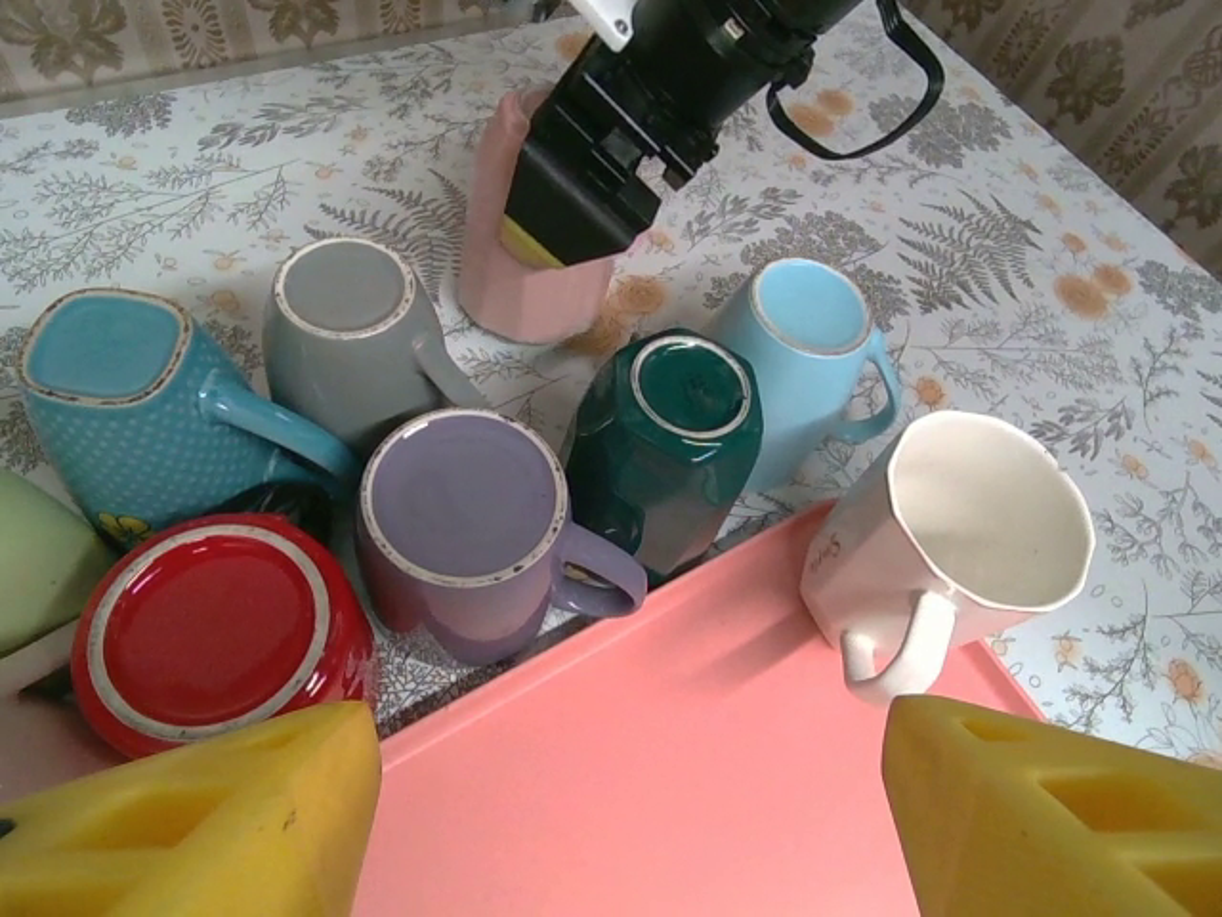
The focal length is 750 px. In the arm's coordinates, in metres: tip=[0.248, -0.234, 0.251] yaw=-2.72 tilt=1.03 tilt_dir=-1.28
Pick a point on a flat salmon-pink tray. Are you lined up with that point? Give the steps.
Flat salmon-pink tray: pixel (669, 767)
Spot straight below the gripper: (510, 862)
Error right in the image ≈ 0.065 m
Error up in the image ≈ 0.037 m
Image right, in the arm's axes = (cos(yaw), sin(yaw)) = (cos(-2.72), sin(-2.72)) = (-0.912, -0.409)
Image up, in the arm's axes = (-sin(yaw), cos(yaw)) = (0.409, -0.912)
Move = error right · image right + error up · image up = 0.065 · (-0.912, -0.409) + 0.037 · (0.409, -0.912) = (-0.044, -0.060) m
Target = tip + move = (0.248, -0.234) + (-0.044, -0.060) = (0.204, -0.294) m
Length of the move = √((-0.044)² + (-0.060)²) = 0.074 m
Lined up (within 0.02 m)? 0.074 ≥ 0.02, so no
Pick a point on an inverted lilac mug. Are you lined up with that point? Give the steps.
Inverted lilac mug: pixel (468, 526)
Spot straight below the gripper: (510, 862)
Error right in the image ≈ -0.027 m
Error up in the image ≈ 0.101 m
Image right, in the arm's axes = (cos(yaw), sin(yaw)) = (cos(-2.72), sin(-2.72)) = (-0.912, -0.409)
Image up, in the arm's axes = (-sin(yaw), cos(yaw)) = (0.409, -0.912)
Move = error right · image right + error up · image up = -0.027 · (-0.912, -0.409) + 0.101 · (0.409, -0.912) = (0.066, -0.081) m
Target = tip + move = (0.248, -0.234) + (0.066, -0.081) = (0.314, -0.315) m
Length of the move = √(0.066² + (-0.081)²) = 0.104 m
Lined up (within 0.02 m)? 0.104 ≥ 0.02, so no
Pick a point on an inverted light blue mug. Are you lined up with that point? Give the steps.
Inverted light blue mug: pixel (820, 344)
Spot straight below the gripper: (510, 862)
Error right in the image ≈ 0.112 m
Error up in the image ≈ 0.188 m
Image right, in the arm's axes = (cos(yaw), sin(yaw)) = (cos(-2.72), sin(-2.72)) = (-0.912, -0.409)
Image up, in the arm's axes = (-sin(yaw), cos(yaw)) = (0.409, -0.912)
Move = error right · image right + error up · image up = 0.112 · (-0.912, -0.409) + 0.188 · (0.409, -0.912) = (-0.025, -0.217) m
Target = tip + move = (0.248, -0.234) + (-0.025, -0.217) = (0.223, -0.451) m
Length of the move = √((-0.025)² + (-0.217)²) = 0.218 m
Lined up (within 0.02 m)? 0.218 ≥ 0.02, so no
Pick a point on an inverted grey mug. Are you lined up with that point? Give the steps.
Inverted grey mug: pixel (346, 316)
Spot straight below the gripper: (510, 862)
Error right in the image ≈ -0.079 m
Error up in the image ≈ 0.175 m
Image right, in the arm's axes = (cos(yaw), sin(yaw)) = (cos(-2.72), sin(-2.72)) = (-0.912, -0.409)
Image up, in the arm's axes = (-sin(yaw), cos(yaw)) = (0.409, -0.912)
Move = error right · image right + error up · image up = -0.079 · (-0.912, -0.409) + 0.175 · (0.409, -0.912) = (0.144, -0.127) m
Target = tip + move = (0.248, -0.234) + (0.144, -0.127) = (0.392, -0.361) m
Length of the move = √(0.144² + (-0.127)²) = 0.192 m
Lined up (within 0.02 m)? 0.192 ≥ 0.02, so no
